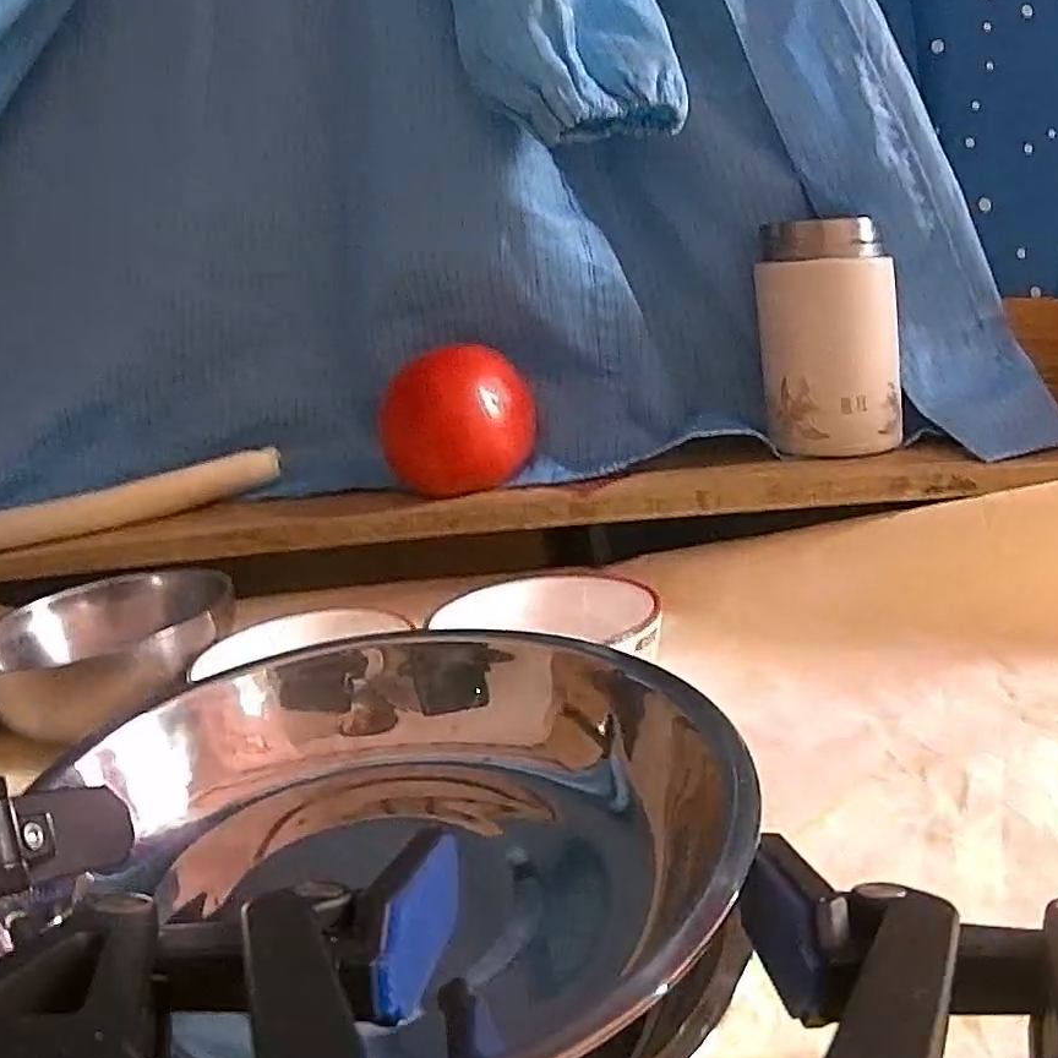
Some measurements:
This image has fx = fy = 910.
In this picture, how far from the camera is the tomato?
38.0 cm
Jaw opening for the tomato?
7.1 cm
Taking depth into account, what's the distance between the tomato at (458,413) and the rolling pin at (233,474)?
14.2 cm
